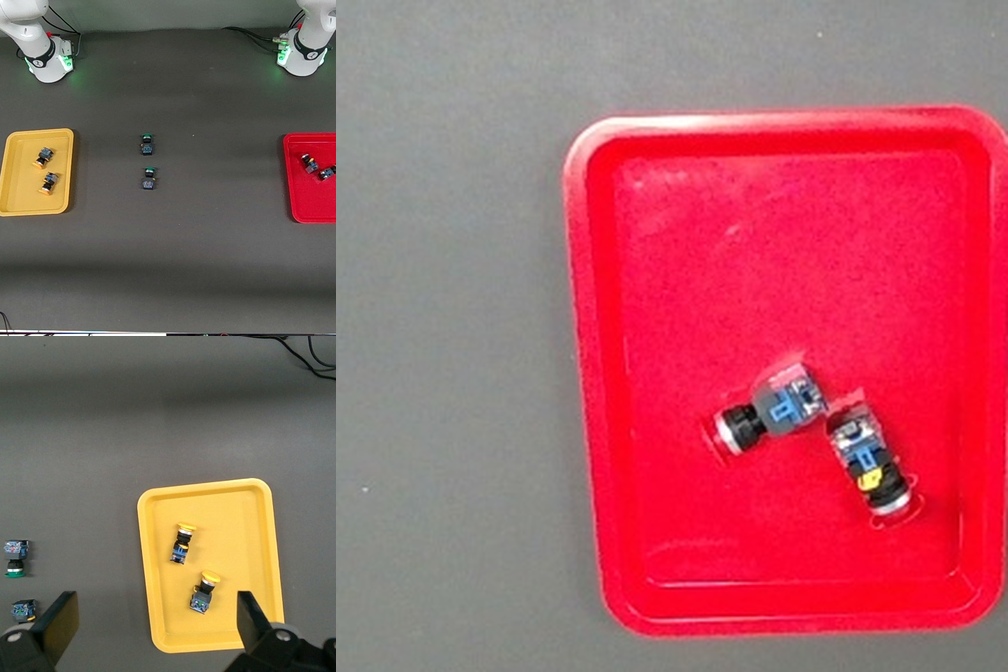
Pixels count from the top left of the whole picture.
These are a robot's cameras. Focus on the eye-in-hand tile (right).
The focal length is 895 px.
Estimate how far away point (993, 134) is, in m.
0.516
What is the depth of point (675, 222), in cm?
55.1
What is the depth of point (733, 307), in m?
0.565
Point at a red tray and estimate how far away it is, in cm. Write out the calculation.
Position in the image: (754, 226)
Opposite edges: (787, 112), (803, 632)
Size in the image = sqrt((803 - 787)**2 + (632 - 112)**2) = 520 px
True size ~ 33.1 cm
Distance from the camera = focal length * true size / size in the image = 895 * 33.1 / 520 = 57.0 cm
